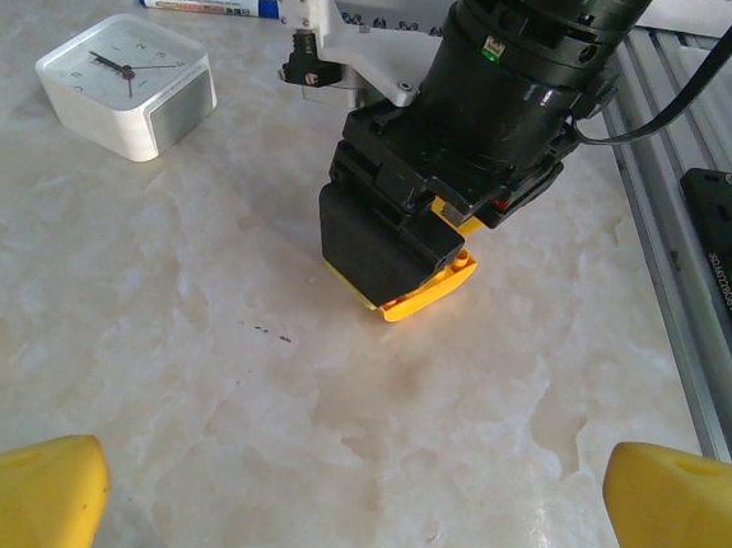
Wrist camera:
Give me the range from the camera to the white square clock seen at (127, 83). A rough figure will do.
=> roughly 0.32 m
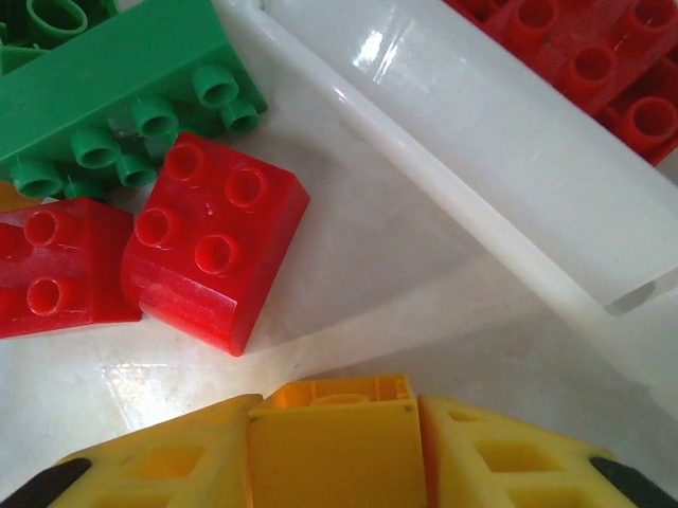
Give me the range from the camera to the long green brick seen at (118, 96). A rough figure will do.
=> roughly 0.09 m
